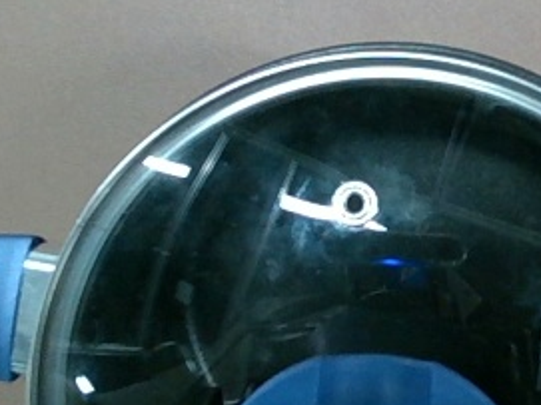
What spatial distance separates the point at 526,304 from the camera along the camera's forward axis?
0.181 meters

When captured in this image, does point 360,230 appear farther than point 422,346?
Yes

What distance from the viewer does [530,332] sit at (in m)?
0.181

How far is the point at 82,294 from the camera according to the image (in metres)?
0.197

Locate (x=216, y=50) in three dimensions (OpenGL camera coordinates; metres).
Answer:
(-0.018, 0.053, -0.275)

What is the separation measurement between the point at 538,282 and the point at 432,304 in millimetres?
26

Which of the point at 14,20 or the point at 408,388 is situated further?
the point at 14,20

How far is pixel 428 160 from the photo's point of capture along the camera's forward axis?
181 millimetres

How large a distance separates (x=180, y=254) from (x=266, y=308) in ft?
0.081

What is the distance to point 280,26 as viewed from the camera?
10.58 inches

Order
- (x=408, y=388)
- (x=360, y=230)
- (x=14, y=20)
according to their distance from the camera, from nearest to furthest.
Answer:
1. (x=408, y=388)
2. (x=360, y=230)
3. (x=14, y=20)

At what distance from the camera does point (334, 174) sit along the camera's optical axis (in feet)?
0.606

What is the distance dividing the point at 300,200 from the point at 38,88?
14.0 centimetres

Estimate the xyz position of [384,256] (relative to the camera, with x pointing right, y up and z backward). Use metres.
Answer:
(0.027, -0.013, -0.183)

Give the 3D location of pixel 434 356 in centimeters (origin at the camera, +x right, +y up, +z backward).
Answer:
(3.1, -2.9, -14.8)

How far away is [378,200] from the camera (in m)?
0.183

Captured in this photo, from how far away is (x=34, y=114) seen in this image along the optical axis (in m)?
0.291

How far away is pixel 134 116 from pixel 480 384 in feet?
0.569

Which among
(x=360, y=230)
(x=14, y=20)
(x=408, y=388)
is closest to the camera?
(x=408, y=388)

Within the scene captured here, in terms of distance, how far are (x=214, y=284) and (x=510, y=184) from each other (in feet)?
0.246

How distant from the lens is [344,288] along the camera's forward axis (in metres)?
0.185

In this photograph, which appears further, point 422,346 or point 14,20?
point 14,20
